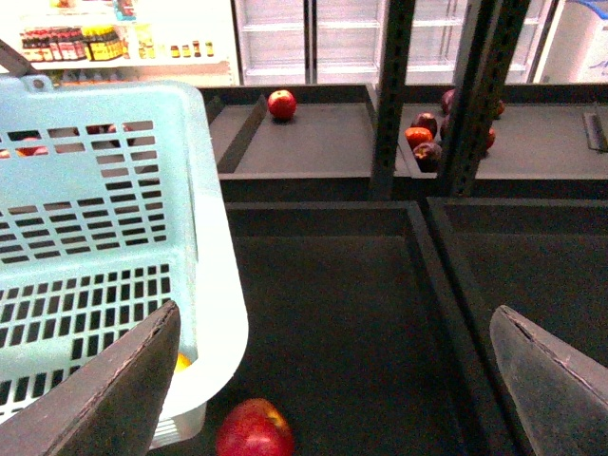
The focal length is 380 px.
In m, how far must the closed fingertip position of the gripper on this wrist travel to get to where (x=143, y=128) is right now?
0.310

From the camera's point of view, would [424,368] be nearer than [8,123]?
No

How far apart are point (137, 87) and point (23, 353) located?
0.889 feet

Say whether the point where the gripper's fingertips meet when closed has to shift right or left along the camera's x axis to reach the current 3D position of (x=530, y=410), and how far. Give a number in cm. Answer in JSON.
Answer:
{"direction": "right", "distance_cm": 4.3}

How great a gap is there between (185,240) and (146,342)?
364 mm

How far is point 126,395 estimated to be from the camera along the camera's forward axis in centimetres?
7.4

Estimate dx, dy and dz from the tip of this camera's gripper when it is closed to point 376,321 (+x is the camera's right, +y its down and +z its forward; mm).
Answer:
(107, 119, 502)

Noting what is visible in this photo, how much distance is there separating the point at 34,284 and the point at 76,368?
0.119m

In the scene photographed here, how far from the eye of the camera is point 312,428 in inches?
17.77

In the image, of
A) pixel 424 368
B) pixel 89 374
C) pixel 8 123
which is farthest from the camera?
pixel 424 368

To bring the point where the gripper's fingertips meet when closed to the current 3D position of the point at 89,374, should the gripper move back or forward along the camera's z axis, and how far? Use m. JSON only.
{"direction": "back", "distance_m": 0.030}

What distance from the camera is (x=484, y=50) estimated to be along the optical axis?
63.2cm

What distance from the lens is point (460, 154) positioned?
73.9 cm

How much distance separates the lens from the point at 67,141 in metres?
0.334

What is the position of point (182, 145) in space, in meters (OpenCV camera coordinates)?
(-0.114, -0.081, 0.354)

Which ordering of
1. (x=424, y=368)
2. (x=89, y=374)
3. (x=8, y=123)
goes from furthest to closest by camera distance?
(x=424, y=368) → (x=8, y=123) → (x=89, y=374)

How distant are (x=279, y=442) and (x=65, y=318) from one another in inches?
9.76

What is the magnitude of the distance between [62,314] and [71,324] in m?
0.017

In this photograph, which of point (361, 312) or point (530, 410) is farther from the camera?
point (361, 312)

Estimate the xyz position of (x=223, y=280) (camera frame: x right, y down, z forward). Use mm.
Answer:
(-43, 26, 202)

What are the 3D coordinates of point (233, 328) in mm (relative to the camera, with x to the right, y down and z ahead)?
(-34, 46, 180)

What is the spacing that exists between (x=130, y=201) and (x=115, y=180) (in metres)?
0.028

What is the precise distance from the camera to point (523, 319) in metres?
0.090

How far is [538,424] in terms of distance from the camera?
0.270ft

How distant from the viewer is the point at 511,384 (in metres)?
0.091

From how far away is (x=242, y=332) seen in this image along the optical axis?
17.9 cm
